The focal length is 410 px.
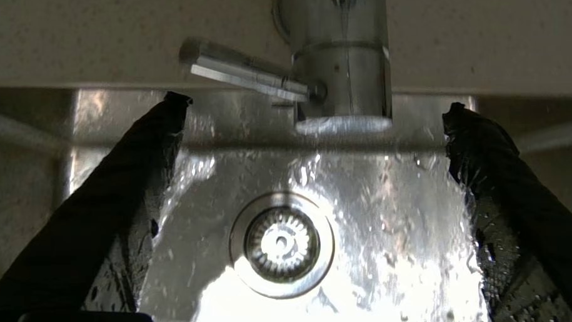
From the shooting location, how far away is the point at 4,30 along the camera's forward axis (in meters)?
0.246

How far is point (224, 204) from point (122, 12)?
25.5 centimetres

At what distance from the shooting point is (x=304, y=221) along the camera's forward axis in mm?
474

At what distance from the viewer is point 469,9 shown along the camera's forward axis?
287 millimetres

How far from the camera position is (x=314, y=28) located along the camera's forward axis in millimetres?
179

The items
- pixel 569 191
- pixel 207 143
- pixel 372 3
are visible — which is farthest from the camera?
pixel 207 143

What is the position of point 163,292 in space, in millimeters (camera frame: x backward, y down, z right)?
(-447, 144, -134)

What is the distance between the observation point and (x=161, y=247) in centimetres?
44.9

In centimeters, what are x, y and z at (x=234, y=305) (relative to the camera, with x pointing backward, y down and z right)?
(-45.8, 16.1, -5.7)

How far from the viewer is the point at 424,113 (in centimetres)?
33.9

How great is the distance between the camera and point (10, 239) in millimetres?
357

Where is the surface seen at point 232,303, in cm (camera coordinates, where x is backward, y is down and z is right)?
(-45.8, 15.9, -5.9)

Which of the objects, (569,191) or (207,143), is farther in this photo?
(207,143)

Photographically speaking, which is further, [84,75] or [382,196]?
[382,196]

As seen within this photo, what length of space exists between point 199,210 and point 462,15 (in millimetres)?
321

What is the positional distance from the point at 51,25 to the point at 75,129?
135 mm

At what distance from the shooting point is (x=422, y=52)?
0.923 feet

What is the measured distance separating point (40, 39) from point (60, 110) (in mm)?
73

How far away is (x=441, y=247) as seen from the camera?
483 millimetres

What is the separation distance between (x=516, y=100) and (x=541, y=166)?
0.453ft

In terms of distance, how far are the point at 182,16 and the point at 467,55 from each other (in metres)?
0.196

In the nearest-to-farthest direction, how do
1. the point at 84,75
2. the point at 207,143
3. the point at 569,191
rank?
1. the point at 84,75
2. the point at 569,191
3. the point at 207,143

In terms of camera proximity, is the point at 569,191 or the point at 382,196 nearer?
the point at 569,191
